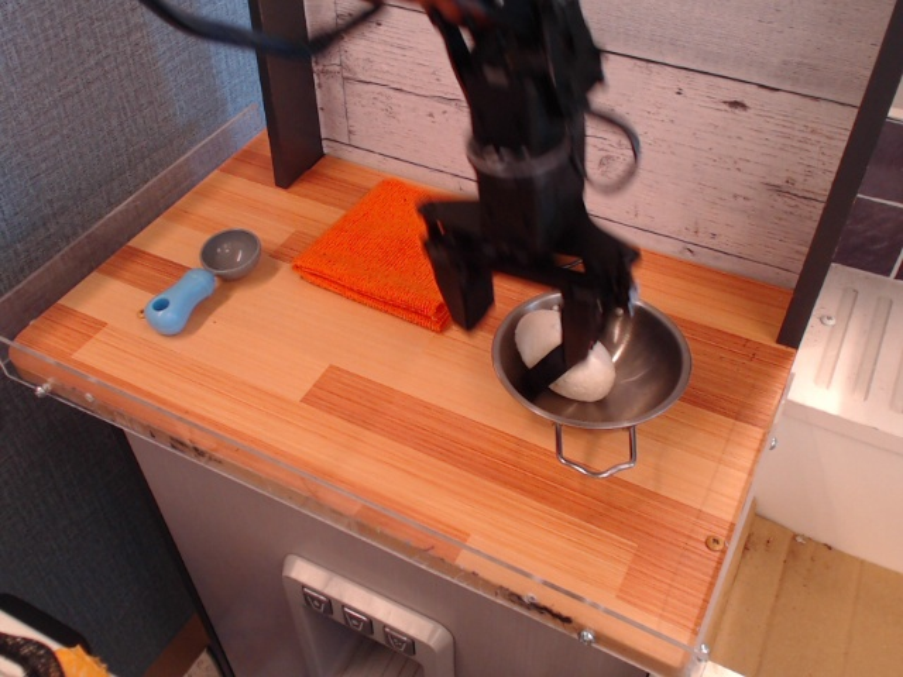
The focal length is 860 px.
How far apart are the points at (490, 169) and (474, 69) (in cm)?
3.7
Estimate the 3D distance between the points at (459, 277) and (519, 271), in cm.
2.9
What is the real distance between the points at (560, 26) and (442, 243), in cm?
12.4
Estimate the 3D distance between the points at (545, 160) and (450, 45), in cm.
5.4
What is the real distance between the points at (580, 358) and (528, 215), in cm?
7.7
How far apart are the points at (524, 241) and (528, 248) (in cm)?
0.4
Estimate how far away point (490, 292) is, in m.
0.424
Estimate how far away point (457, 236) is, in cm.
38.4
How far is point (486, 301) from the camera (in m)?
0.423
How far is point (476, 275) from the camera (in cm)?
40.5
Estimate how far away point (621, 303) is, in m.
0.359
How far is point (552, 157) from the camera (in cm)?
32.2
